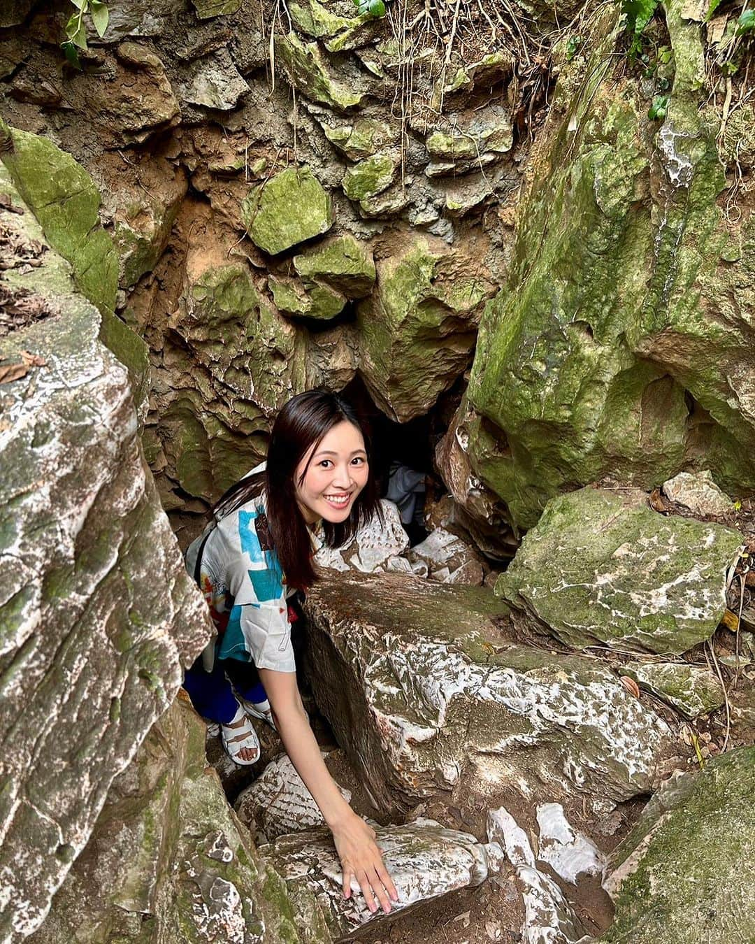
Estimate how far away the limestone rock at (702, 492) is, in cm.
257.8
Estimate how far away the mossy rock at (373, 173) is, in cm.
328.1
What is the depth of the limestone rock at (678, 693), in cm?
226.4
